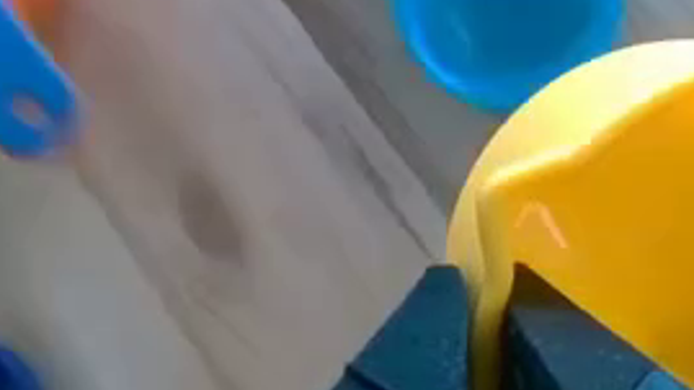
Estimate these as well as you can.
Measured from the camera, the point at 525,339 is 3.2 inches away.
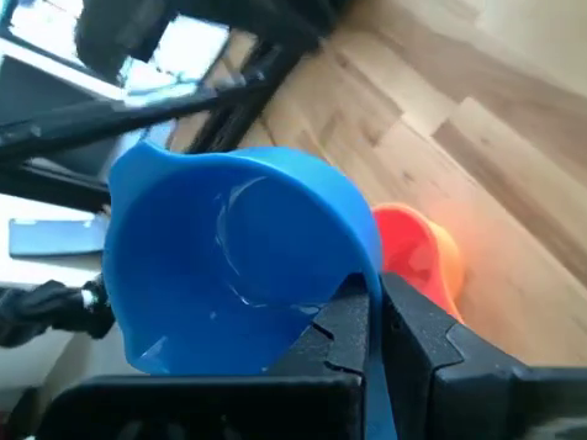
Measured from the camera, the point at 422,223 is 10.0 inches away.
